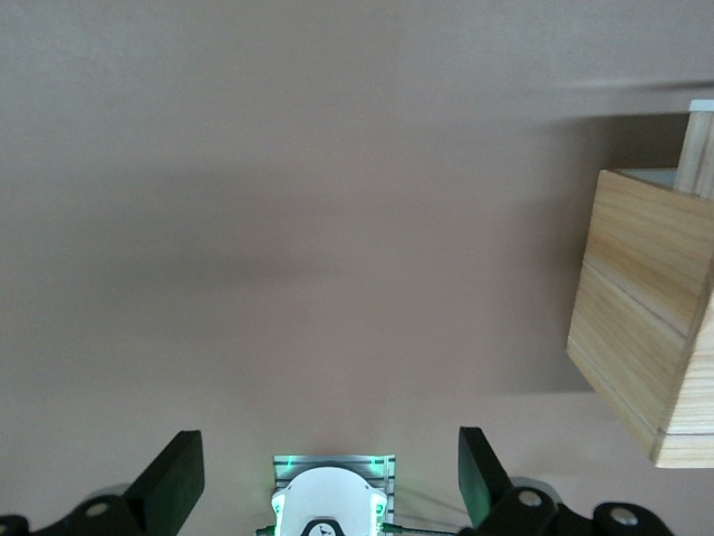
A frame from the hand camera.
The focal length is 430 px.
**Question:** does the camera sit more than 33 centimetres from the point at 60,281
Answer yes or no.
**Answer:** yes

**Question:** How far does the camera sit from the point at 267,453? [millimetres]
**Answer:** roughly 687 millimetres

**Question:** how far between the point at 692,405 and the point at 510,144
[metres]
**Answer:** roughly 0.317 metres

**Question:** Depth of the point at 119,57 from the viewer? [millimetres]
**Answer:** roughly 463 millimetres

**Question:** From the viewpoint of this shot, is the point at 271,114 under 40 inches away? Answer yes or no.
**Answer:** yes

